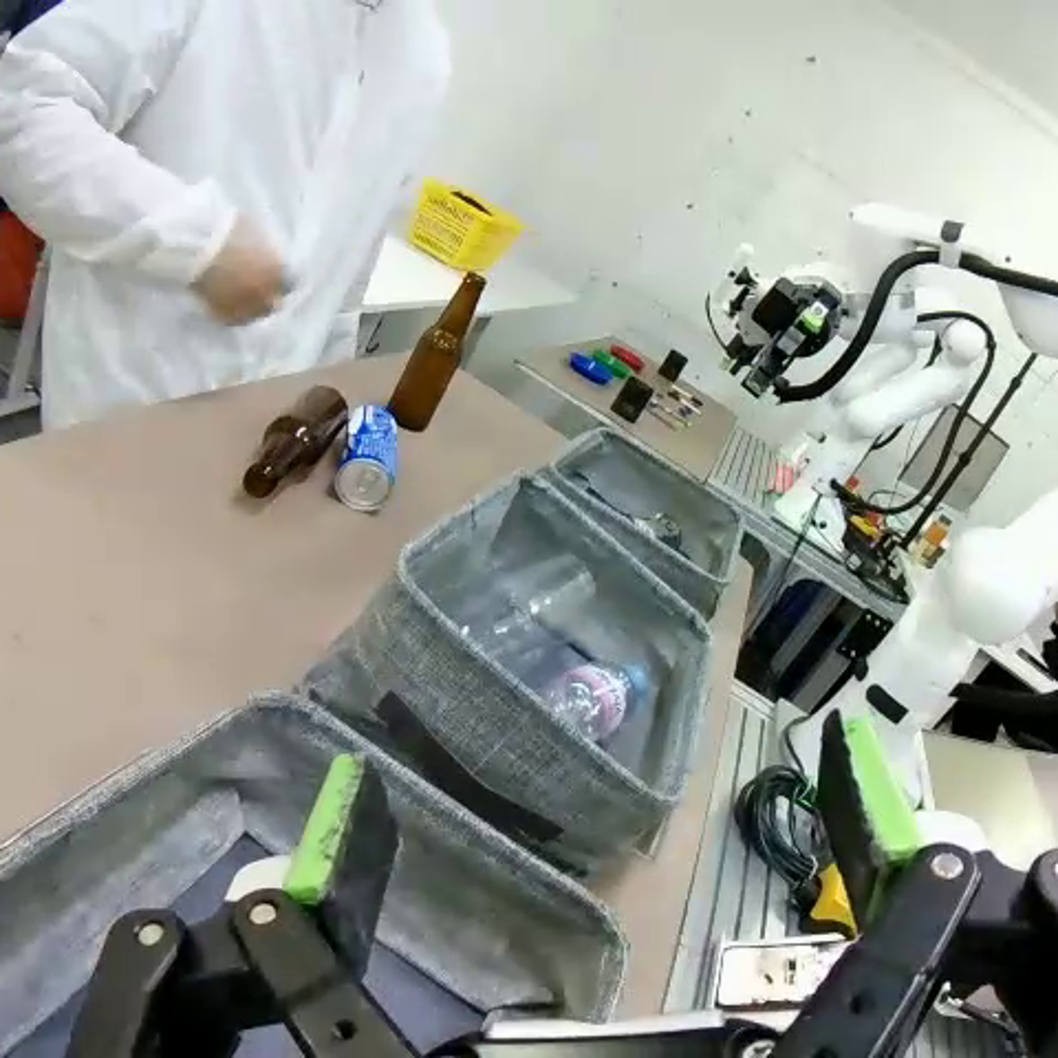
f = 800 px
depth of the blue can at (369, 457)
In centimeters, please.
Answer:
69.1 centimeters
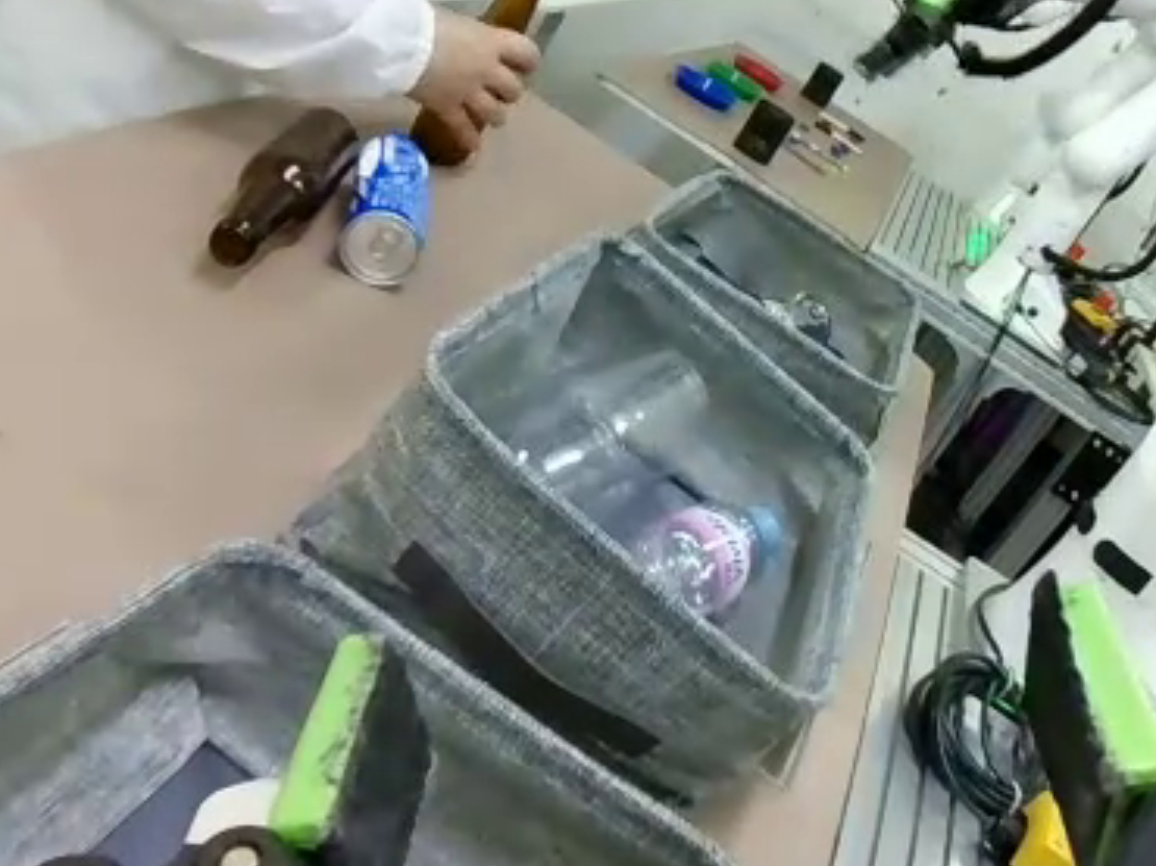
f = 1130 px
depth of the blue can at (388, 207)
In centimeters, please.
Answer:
69.2 centimeters
